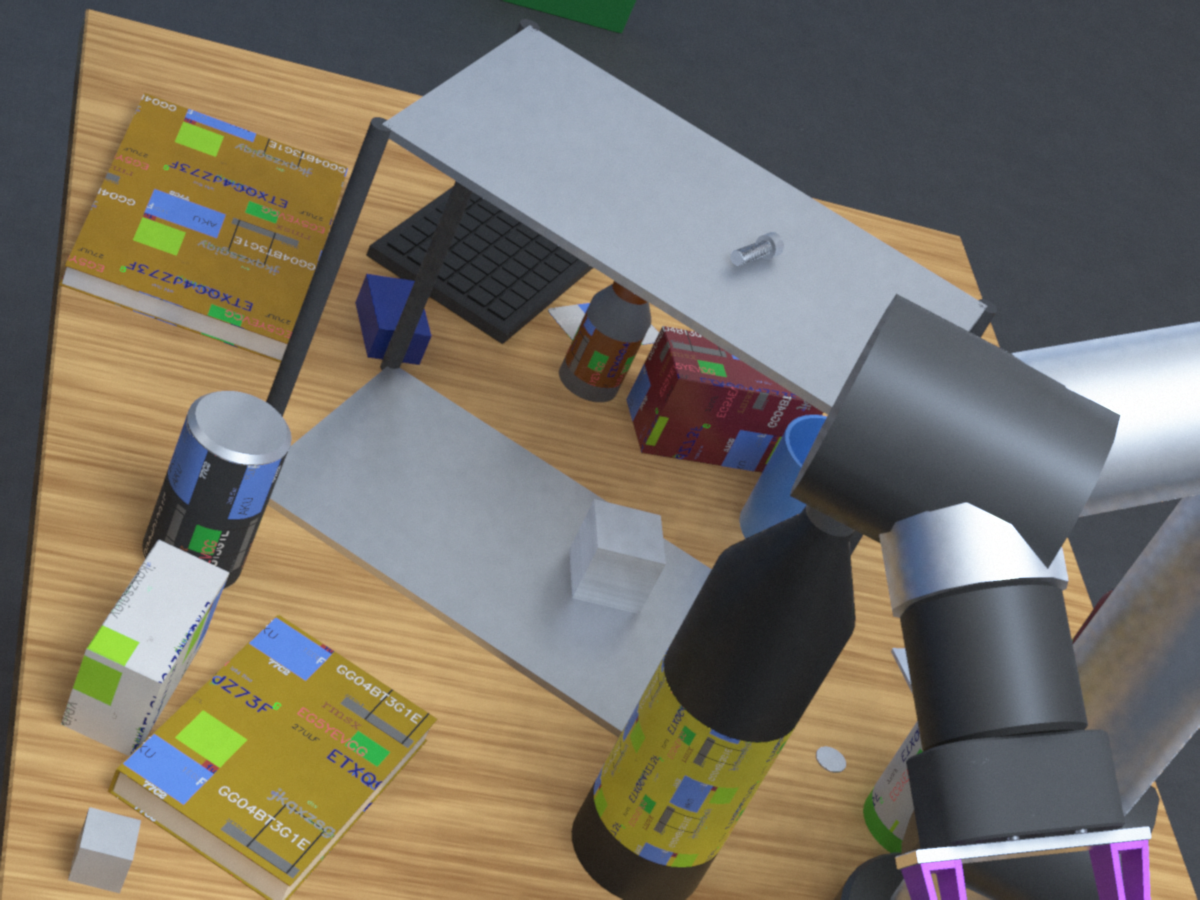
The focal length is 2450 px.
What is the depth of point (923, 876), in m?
1.06
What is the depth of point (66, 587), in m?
1.52
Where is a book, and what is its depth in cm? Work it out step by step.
Position in the image: (273, 759)
Edge pixels: (198, 690), (352, 825)
Span in the image = sqrt((352 - 198)**2 + (825 - 690)**2) = 205 px
Actual span ~ 12.7 cm
Depth = focal length * actual span / span in the image = 2450 * 12.7 / 205 = 151.8 cm
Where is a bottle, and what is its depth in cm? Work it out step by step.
Position in the image: (605, 344)
Edge pixels: (577, 329), (634, 357)
Span in the image = sqrt((634 - 577)**2 + (357 - 329)**2) = 64 px
Actual span ~ 4.8 cm
Depth = focal length * actual span / span in the image = 2450 * 4.8 / 64 = 183.8 cm
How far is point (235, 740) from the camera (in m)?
1.45
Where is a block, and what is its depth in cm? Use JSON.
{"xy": [385, 315], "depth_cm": 180.5}
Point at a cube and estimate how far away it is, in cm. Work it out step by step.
Position in the image: (617, 556)
Edge pixels: (605, 605), (629, 508)
Span in the image = sqrt((629 - 605)**2 + (605 - 508)**2) = 100 px
Actual span ~ 6.9 cm
Depth = focal length * actual span / span in the image = 2450 * 6.9 / 100 = 169.1 cm
